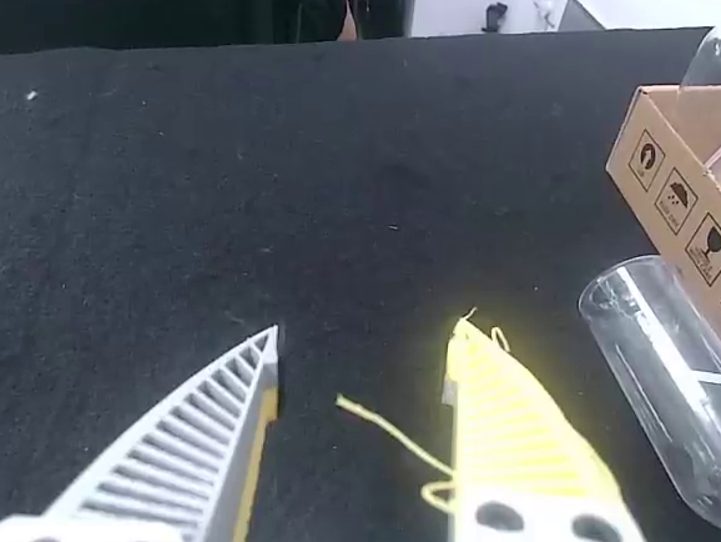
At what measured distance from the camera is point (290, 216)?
30.5cm

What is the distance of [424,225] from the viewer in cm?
30.4

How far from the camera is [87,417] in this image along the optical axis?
224mm

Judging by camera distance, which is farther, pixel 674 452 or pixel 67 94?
pixel 67 94

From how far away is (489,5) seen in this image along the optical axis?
5.690 ft

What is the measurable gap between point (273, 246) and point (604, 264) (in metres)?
0.167

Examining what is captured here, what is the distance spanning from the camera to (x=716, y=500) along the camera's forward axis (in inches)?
7.89

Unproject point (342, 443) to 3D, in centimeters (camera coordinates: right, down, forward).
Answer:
(-0.7, 6.6, 22.0)

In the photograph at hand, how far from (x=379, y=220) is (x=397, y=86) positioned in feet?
0.450

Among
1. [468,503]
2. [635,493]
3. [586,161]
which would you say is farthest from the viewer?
[586,161]

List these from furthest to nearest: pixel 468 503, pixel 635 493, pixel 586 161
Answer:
1. pixel 586 161
2. pixel 635 493
3. pixel 468 503

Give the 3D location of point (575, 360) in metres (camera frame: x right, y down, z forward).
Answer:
(0.093, 0.038, 0.250)

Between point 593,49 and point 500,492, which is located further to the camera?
point 593,49

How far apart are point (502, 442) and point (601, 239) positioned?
230 mm

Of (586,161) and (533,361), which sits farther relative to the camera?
(586,161)

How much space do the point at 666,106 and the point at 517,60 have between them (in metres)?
0.156

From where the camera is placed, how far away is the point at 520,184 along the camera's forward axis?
33.0 cm

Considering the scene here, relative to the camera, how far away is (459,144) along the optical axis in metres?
0.354

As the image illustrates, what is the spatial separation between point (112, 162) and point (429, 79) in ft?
0.725

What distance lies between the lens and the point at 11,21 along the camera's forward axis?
1.965 feet

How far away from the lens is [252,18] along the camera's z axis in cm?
71.8

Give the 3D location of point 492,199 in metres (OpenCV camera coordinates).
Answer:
(0.074, -0.040, 0.321)

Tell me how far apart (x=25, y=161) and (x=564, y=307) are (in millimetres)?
309
